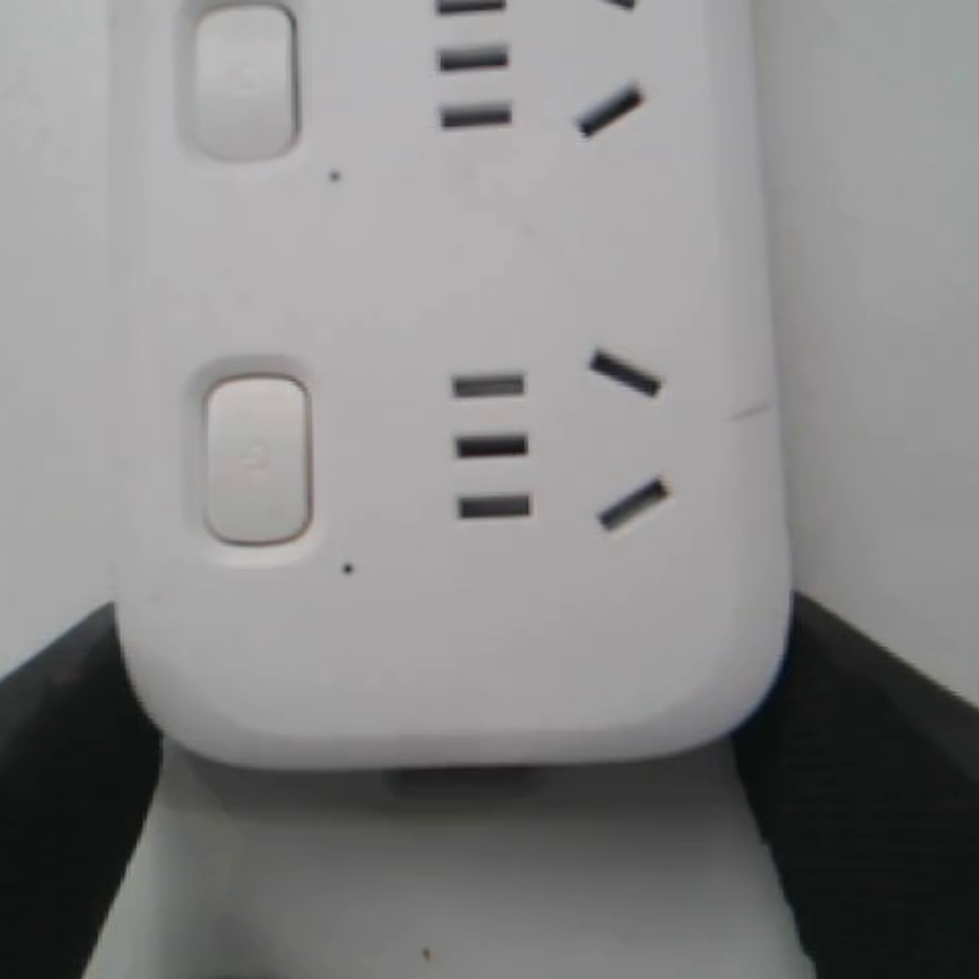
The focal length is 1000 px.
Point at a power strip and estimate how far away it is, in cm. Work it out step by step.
Location: (453, 459)
Endpoints: (119, 386), (774, 375)
Span in pixels = √((774 - 119)² + (386 - 375)²) = 655 px
Real span ≈ 6.5 cm
Depth = focal length × real span / span in pixels = 1000 × 6.5 / 655 = 9.9 cm
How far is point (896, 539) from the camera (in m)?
0.127
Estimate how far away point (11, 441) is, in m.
0.135
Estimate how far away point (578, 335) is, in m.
0.097
